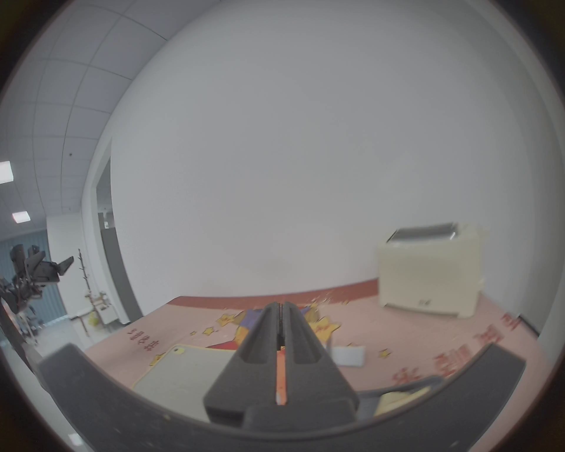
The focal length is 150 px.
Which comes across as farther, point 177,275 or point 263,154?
point 177,275

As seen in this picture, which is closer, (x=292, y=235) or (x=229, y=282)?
(x=292, y=235)

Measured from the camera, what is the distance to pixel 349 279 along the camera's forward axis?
499 mm

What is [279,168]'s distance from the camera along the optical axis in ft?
1.863

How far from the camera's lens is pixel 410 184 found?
488 millimetres

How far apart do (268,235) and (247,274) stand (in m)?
0.193

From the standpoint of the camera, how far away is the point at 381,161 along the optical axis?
50.3cm

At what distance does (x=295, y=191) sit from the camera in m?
0.565

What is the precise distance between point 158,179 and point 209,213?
40.8 centimetres

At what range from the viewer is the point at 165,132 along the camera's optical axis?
62.6cm

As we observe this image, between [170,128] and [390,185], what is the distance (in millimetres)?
1084

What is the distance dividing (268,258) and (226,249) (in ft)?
0.616

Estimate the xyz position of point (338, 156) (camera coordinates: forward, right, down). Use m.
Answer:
(0.530, 0.216, -0.266)

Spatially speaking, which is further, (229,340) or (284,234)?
(284,234)

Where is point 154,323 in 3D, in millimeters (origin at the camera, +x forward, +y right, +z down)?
(373, -435, 333)

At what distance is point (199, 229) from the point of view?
63.9 centimetres

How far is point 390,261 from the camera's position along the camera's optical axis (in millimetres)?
281
